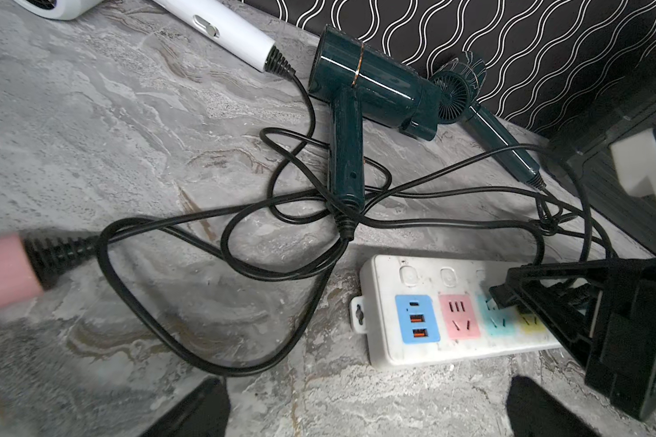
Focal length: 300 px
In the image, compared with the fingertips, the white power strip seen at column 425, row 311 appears higher.
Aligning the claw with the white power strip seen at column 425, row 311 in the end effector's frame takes 4.3 cm right and 7.0 cm down.
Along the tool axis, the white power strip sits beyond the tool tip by 11.6 cm.
